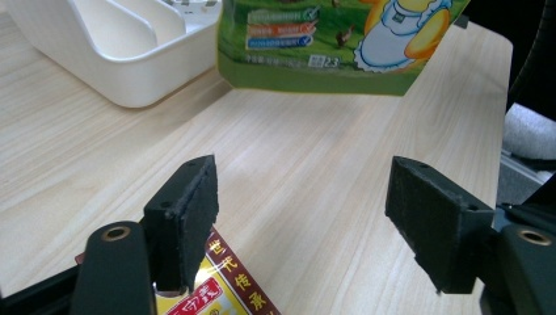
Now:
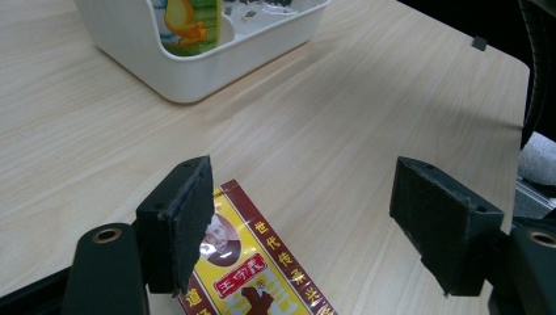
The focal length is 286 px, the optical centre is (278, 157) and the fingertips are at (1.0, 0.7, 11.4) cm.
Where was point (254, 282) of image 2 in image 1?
[207, 312]
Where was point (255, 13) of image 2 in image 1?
[215, 2]
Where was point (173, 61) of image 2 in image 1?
[112, 62]
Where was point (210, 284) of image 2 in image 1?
out of view
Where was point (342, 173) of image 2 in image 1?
[314, 174]
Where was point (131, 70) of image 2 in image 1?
[75, 74]
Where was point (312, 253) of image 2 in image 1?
[279, 267]
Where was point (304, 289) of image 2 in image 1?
[264, 314]
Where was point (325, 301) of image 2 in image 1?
out of view
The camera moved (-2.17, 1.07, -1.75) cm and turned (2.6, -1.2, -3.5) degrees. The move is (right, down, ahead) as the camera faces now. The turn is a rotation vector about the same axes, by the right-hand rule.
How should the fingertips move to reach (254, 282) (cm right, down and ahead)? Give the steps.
Match in image 1: (207, 312)
Lens distortion: small
With the camera's turn undone = (207, 312) rotated by (-2.6, 1.2, 3.5) degrees = (202, 324)
Shift in x = 202 - 254 = -52 px
Pixels from centre = 202 - 278 = -76 px
Depth = (focal length · move right - pixels from centre · move ahead) / shift = (286 · (-2.17) - (-76) · (-1.75)) / (-52) = (-620.62 - 133) / (-52) = -753.62 / (-52) = 14.5 cm
Right of the camera = (x - centre x) · depth / focal length = (254 - 278) · 14.5 / 286 = -1.2 cm
Down from the camera = (y - centre y) · depth / focal length = (282 - 157) · 14.5 / 286 = 6.3 cm
From the fingertips = (right, down, depth) - fingertips = (-1.2, 6.3, 14.5) - (1.0, 0.7, 11.4) = (-2.2, 5.6, 3.1) cm
If I closed now, would that point be between the fingertips? no
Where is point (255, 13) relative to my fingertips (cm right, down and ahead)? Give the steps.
Match in image 1: (215, 2)
Lens distortion: small
With the camera's turn undone = (215, 2) rotated by (-2.6, 1.2, 3.5) degrees = (232, 16)
Shift in x = 232 - 255 = -23 px
Pixels from centre = 232 - 278 = -46 px
Depth = (focal length · move right - pixels from centre · move ahead) / shift = (286 · (-2.17) - (-46) · (-1.75)) / (-23) = (-620.62 - 80.5) / (-23) = -701.12 / (-23) = 30.5 cm
Right of the camera ≈ -2.5 cm
Down from the camera ≈ -15.5 cm
From the fingertips = (right, down, depth) - fingertips = (-2.5, -15.5, 30.5) - (1.0, 0.7, 11.4) = (-3.5, -16.2, 19.1) cm
If I closed now, would that point be between the fingertips? no
